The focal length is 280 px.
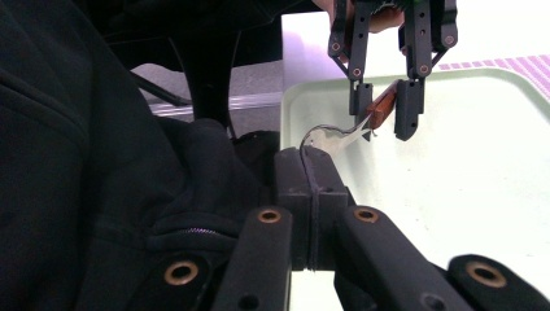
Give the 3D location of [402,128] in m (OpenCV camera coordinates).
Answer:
(0.087, -0.018, 0.191)

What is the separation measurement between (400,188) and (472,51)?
0.25 meters

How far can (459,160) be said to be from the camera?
25.7 centimetres

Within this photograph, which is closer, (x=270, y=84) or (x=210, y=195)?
(x=210, y=195)

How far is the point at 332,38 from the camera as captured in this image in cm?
19.1

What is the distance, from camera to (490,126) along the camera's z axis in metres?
0.28

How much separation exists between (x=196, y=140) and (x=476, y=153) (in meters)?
0.27

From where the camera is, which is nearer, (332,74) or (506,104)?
(506,104)

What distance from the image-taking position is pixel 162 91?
1607 mm

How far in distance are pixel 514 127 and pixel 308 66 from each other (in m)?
0.24

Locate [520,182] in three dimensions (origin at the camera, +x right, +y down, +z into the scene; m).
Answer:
(0.207, 0.023, 0.235)

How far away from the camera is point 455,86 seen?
12.71 inches

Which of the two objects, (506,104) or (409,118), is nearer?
(409,118)

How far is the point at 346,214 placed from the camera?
0.241 feet

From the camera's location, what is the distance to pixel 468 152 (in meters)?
0.26

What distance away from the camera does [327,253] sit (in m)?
0.08

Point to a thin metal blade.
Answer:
[334,139]

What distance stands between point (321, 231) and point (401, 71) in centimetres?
33.7
